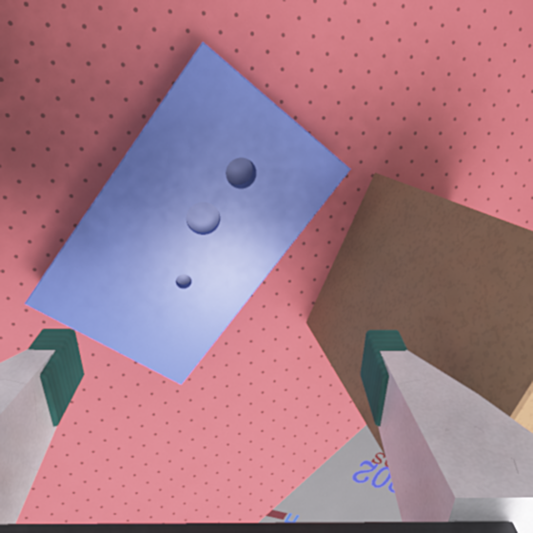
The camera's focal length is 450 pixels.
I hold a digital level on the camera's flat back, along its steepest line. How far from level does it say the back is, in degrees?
23

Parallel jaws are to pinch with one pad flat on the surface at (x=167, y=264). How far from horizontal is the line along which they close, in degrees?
90

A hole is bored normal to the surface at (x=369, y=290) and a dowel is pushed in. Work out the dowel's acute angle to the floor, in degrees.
0

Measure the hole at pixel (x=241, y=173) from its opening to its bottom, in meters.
0.01

